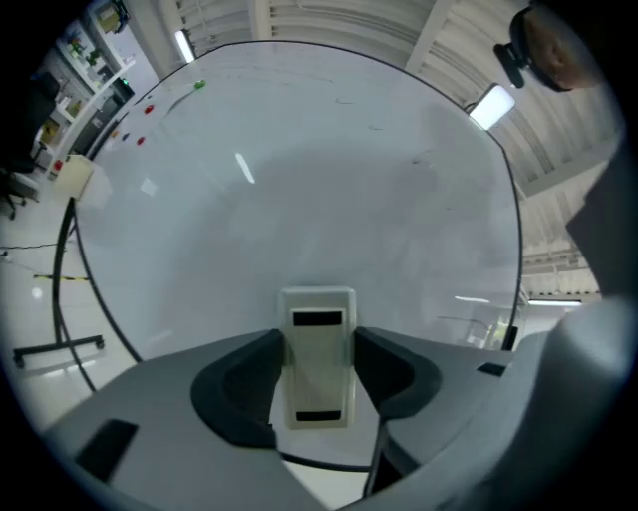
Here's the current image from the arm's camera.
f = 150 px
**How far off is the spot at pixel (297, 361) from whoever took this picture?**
9.0 cm

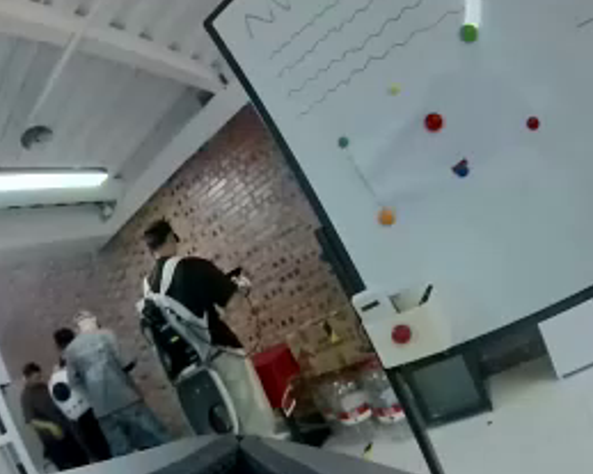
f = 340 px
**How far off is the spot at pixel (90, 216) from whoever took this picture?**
326.0 cm

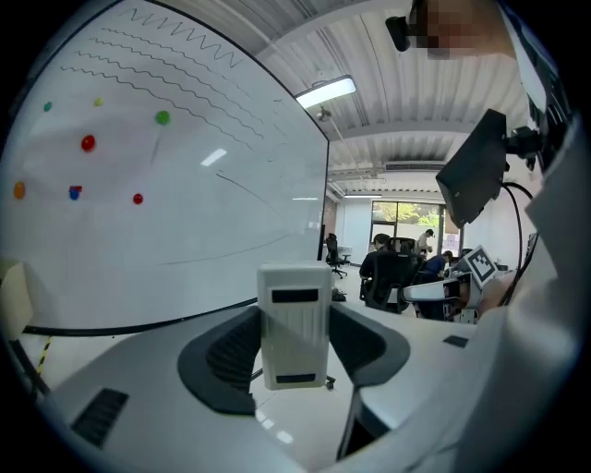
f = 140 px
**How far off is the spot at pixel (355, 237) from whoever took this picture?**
478.2 cm

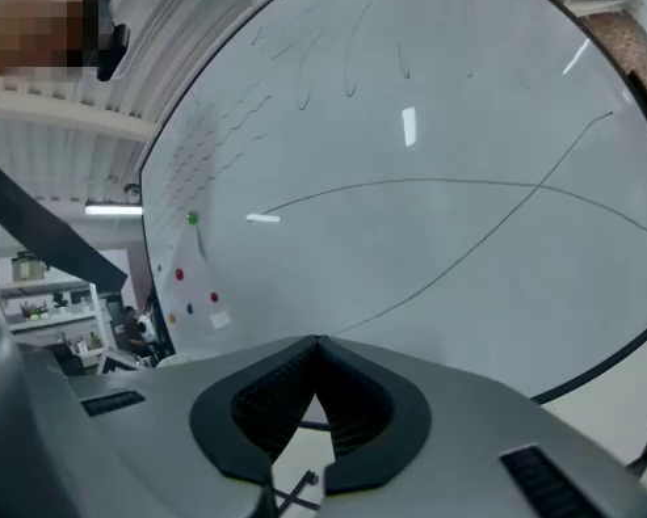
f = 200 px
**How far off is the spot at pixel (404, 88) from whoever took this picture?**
17.5 cm

